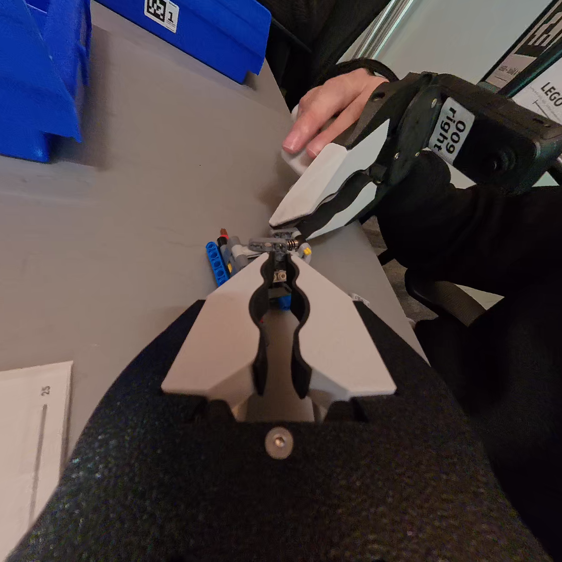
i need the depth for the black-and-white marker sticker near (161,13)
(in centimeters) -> 32.7 centimeters
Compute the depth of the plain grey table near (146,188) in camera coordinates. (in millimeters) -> 179 millimeters
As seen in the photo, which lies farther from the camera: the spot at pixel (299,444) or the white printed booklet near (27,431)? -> the white printed booklet near (27,431)
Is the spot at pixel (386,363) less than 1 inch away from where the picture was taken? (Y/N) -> N
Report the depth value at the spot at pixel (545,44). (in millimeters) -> 507 millimeters
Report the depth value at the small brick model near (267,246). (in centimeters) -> 14.1 centimeters
